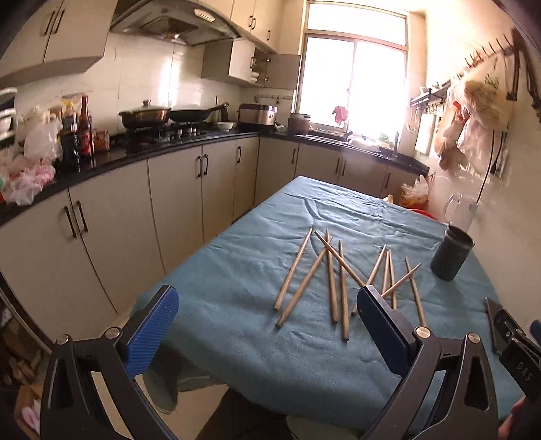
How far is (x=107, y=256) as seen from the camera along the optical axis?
27.50 inches

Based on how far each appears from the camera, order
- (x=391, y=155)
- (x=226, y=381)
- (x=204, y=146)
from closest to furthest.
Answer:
(x=226, y=381), (x=204, y=146), (x=391, y=155)

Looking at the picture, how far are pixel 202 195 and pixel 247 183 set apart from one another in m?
0.606

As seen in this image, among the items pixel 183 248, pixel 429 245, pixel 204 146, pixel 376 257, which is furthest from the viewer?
pixel 183 248

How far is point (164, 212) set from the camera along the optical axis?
3.264ft

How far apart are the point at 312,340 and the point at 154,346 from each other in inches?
7.48

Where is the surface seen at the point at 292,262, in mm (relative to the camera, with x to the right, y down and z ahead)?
(37, 71, 345)

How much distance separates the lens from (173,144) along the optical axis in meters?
0.920

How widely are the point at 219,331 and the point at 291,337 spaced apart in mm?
82

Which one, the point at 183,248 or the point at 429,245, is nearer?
the point at 429,245

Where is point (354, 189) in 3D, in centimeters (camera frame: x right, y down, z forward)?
(68.0, -24.7, 160.7)

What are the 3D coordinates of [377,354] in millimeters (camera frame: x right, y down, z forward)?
(128, 160, 191)

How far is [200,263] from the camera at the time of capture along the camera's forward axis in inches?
12.16

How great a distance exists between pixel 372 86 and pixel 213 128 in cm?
165.9

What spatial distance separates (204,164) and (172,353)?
1140 mm

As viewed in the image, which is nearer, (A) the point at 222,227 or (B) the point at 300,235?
(B) the point at 300,235

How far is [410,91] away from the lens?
146.5cm

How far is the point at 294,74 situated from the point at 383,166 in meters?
1.364

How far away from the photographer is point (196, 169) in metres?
1.131

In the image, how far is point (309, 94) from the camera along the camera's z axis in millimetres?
1993

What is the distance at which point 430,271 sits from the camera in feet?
1.168

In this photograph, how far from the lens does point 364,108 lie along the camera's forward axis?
1810 mm

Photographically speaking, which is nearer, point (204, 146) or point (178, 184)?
point (178, 184)
